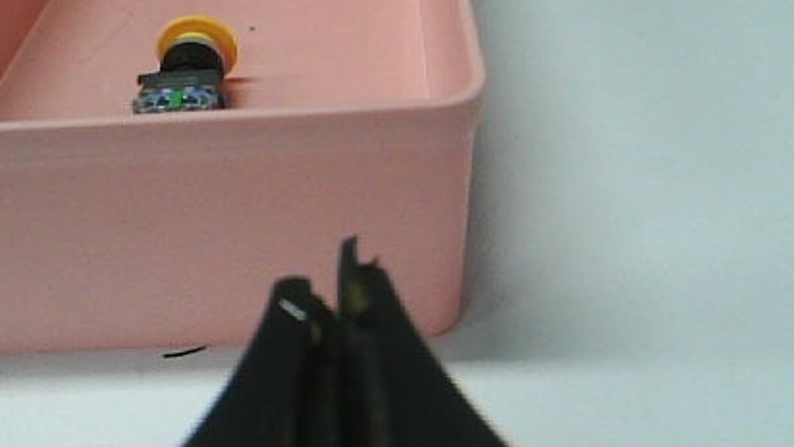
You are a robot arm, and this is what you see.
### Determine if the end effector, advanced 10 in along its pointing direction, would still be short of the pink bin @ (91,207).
no

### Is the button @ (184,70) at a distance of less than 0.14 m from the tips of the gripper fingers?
no

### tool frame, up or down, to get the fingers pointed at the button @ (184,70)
down

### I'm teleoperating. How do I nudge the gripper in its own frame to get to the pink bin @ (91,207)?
2.8 in left; 2.5 in down; 6.1 in forward

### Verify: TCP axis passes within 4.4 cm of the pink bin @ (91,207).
no

